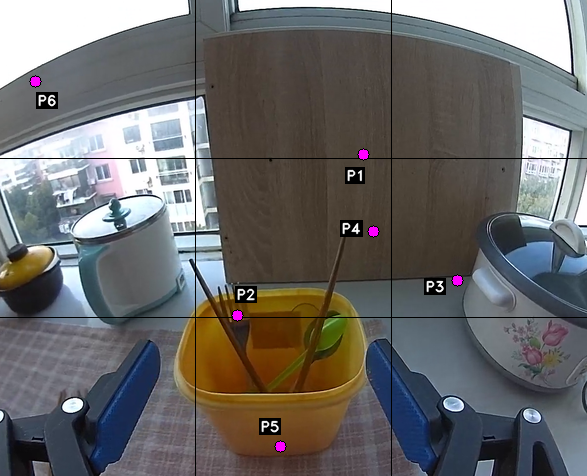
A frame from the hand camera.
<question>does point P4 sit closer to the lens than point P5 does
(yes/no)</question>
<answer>no</answer>
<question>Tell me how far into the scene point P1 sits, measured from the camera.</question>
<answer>43.9 cm</answer>
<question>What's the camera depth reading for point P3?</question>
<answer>50.4 cm</answer>
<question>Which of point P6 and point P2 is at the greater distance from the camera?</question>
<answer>point P6</answer>
